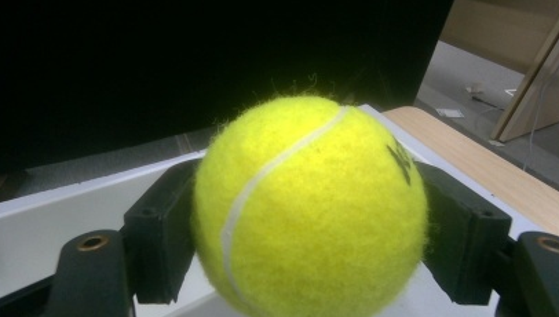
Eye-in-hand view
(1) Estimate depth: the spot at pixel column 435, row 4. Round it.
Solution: about 1.06 m
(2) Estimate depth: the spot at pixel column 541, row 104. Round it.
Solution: about 1.43 m
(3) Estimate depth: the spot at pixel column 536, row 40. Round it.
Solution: about 1.28 m
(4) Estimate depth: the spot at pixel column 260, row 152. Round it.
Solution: about 0.07 m
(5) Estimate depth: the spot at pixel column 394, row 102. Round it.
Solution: about 1.38 m
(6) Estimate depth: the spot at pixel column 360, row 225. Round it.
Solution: about 0.07 m
